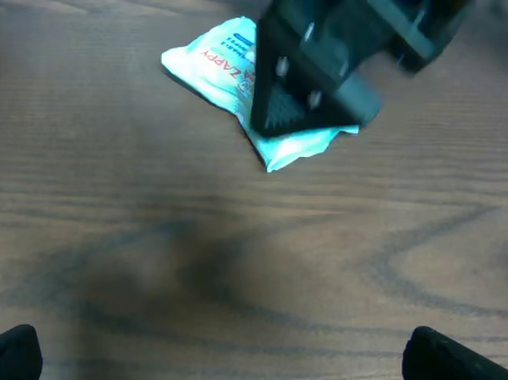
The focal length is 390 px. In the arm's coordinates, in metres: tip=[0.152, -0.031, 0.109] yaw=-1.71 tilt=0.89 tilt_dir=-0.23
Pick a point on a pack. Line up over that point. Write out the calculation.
Pack: at (216, 59)
Spot straight below the gripper: (190, 370)
Offset right in the image: about 0.008 m
Offset up in the image: about 0.192 m
Image right, in the arm's axes = (cos(yaw), sin(yaw)) = (cos(-1.71), sin(-1.71)) = (-0.139, -0.990)
Image up, in the arm's axes = (-sin(yaw), cos(yaw)) = (0.990, -0.139)
Move = offset right * image right + offset up * image up = 0.008 * (-0.139, -0.990) + 0.192 * (0.990, -0.139) = (0.189, -0.035) m
Goal = tip + move = (0.152, -0.031) + (0.189, -0.035) = (0.341, -0.066) m
Distance to move = sqrt(0.189^2 + (-0.035)^2) = 0.192 m
Lined up before moving (within 0.02 m)? 0.192 >= 0.02, so no
